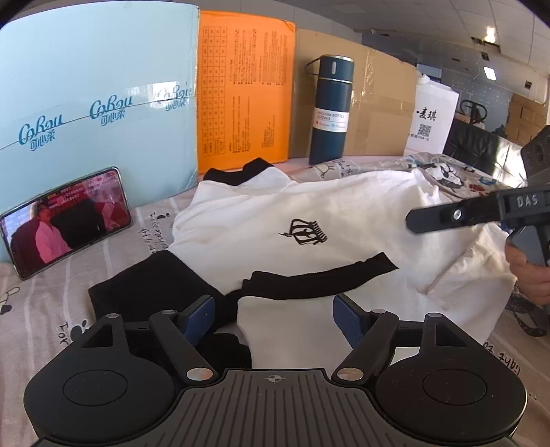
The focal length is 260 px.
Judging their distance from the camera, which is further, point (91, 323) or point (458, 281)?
point (458, 281)

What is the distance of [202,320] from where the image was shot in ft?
0.382

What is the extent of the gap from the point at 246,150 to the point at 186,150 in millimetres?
136

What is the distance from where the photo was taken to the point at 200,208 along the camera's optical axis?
9.78 inches

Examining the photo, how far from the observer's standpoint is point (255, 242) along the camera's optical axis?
0.723 feet

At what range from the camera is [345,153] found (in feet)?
1.870

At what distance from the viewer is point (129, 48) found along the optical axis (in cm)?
19.1

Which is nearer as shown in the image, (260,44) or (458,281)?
(458,281)

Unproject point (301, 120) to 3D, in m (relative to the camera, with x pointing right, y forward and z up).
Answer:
(0.050, 0.464, 0.225)

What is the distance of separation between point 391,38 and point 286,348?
655.9 cm

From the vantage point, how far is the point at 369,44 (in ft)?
14.493

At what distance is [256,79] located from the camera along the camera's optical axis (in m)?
0.371

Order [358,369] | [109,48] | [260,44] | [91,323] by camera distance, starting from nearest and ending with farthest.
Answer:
1. [358,369]
2. [91,323]
3. [109,48]
4. [260,44]

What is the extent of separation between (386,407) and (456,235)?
1.005 ft

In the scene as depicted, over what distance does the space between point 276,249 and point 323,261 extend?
0.040 meters

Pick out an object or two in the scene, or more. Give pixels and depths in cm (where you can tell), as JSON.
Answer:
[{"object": "white black-trimmed T-shirt", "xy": [309, 220], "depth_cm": 25.5}, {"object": "printed sheet", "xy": [41, 309]}, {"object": "pale-blue box", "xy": [96, 89], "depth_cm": 18.7}, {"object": "black-framed phone", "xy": [65, 220], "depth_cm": 20.1}]

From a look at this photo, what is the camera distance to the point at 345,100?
1.296 ft

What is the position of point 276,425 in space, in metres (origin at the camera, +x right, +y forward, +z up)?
(0.000, 0.043, -0.040)
